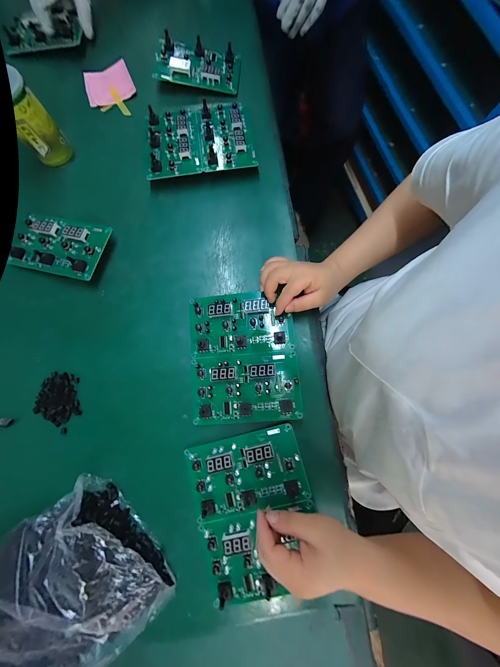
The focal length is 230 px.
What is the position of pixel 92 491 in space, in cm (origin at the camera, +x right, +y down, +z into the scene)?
(-23.1, 23.3, 33.6)

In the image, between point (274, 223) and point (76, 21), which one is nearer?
point (274, 223)

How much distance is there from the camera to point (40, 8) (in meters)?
0.459

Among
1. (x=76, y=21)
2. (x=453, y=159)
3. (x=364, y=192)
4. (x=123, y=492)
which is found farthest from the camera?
(x=364, y=192)

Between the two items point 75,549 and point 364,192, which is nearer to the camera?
point 75,549

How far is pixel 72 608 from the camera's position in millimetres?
273

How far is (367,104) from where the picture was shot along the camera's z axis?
841 mm

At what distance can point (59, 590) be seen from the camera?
0.900ft

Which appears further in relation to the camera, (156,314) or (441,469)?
(156,314)

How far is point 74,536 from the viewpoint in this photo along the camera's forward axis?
0.287 metres

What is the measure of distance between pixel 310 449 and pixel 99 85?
0.809 meters

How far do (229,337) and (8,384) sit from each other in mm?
361

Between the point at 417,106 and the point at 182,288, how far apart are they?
0.982 m

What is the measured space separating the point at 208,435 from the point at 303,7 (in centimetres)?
86.2

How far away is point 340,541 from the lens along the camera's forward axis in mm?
238

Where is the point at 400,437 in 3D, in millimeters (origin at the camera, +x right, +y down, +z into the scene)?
(121, 83, 184)

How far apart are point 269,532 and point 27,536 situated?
330 millimetres

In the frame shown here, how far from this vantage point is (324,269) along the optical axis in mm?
333

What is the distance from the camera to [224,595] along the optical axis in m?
0.291

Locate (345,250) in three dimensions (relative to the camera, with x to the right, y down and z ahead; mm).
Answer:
(151, -130, 359)

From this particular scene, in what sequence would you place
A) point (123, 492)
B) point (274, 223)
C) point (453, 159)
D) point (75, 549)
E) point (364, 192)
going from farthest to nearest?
point (364, 192) > point (274, 223) > point (123, 492) > point (75, 549) > point (453, 159)

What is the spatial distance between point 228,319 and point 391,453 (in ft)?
0.871

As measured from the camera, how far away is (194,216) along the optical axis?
0.413 metres
